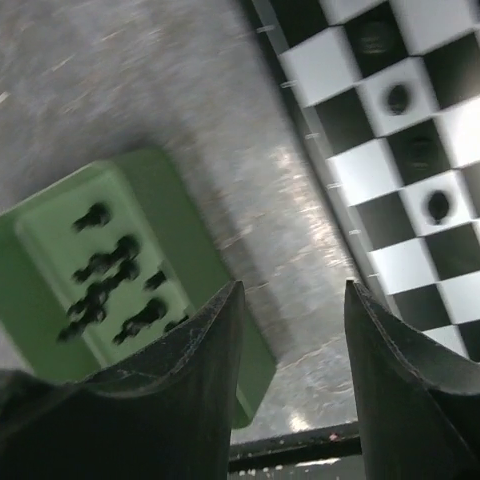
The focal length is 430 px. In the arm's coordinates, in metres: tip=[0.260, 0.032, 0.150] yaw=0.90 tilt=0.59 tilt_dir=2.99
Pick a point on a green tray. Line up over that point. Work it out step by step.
Green tray: at (19, 255)
Spot straight below the gripper: (358, 197)
Gap right in the image: about -0.289 m
Gap up in the image: about -0.074 m
Image right, in the arm's axes = (cos(yaw), sin(yaw)) = (cos(0.90), sin(0.90)) = (0.622, 0.783)
Image up, in the arm's axes = (-sin(yaw), cos(yaw)) = (-0.783, 0.622)
Move = gap right * image right + gap up * image up = -0.289 * (0.622, 0.783) + (-0.074) * (-0.783, 0.622) = (-0.122, -0.272) m
Goal = tip + move = (0.260, 0.032) + (-0.122, -0.272) = (0.138, -0.240) m
Distance to move = sqrt((-0.122)^2 + (-0.272)^2) = 0.298 m
Already lined up (within 0.02 m)? 0.298 >= 0.02, so no
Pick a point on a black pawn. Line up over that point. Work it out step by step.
Black pawn: at (96, 219)
Spot straight below the gripper: (358, 197)
Gap right in the image: about -0.202 m
Gap up in the image: about -0.034 m
Image right, in the arm's axes = (cos(yaw), sin(yaw)) = (cos(0.90), sin(0.90)) = (0.622, 0.783)
Image up, in the arm's axes = (-sin(yaw), cos(yaw)) = (-0.783, 0.622)
Move = gap right * image right + gap up * image up = -0.202 * (0.622, 0.783) + (-0.034) * (-0.783, 0.622) = (-0.099, -0.179) m
Goal = tip + move = (0.260, 0.032) + (-0.099, -0.179) = (0.161, -0.147) m
Distance to move = sqrt((-0.099)^2 + (-0.179)^2) = 0.205 m
Already lined up (within 0.02 m)? 0.205 >= 0.02, so no
